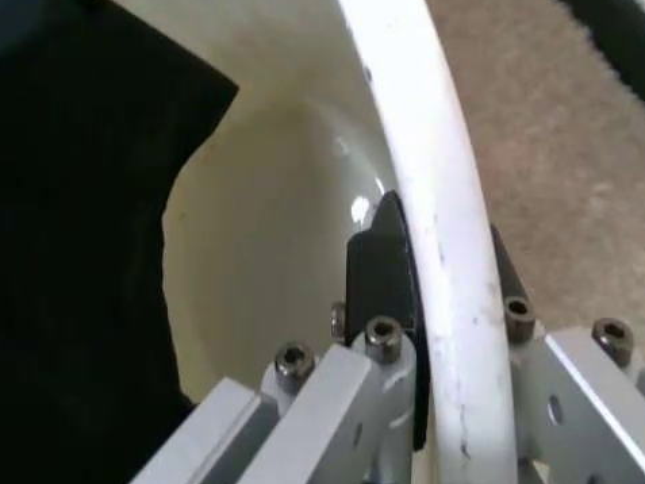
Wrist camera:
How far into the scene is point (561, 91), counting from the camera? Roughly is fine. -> Roughly 13 in.
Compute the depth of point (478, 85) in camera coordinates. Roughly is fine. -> Roughly 14 in.
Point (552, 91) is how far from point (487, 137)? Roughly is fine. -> Roughly 2 in.
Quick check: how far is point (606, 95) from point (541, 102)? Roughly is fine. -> Roughly 2 in.
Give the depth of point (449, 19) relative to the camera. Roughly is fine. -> Roughly 14 in.
